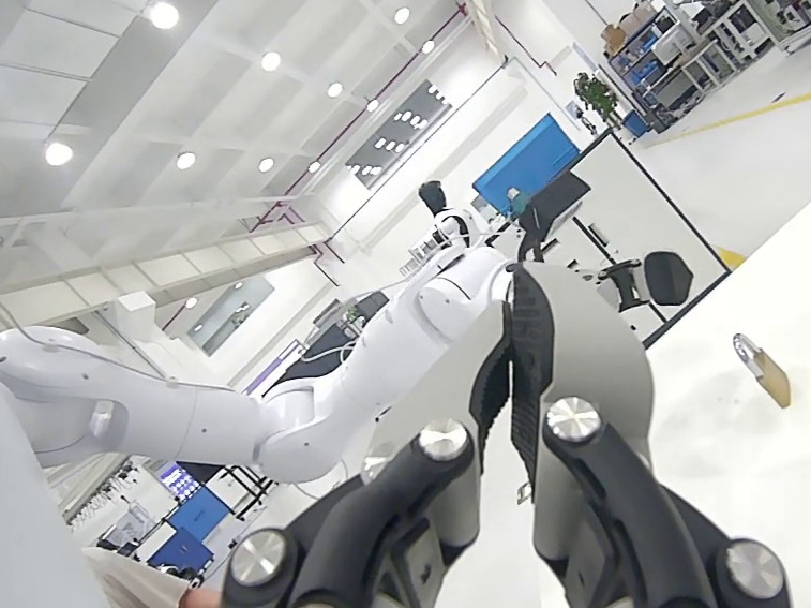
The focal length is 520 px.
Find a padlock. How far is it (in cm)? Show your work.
Pixel: (763, 368)
Endpoints: (734, 336), (791, 399)
Size in the image = sqrt((791 - 734)^2 + (399 - 336)^2) = 85 px
True size ≈ 6.5 cm
Distance = focal length * true size / size in the image = 520 * 6.5 / 85 = 39.8 cm
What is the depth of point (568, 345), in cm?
10.2
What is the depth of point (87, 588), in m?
0.366
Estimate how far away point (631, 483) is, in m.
0.076
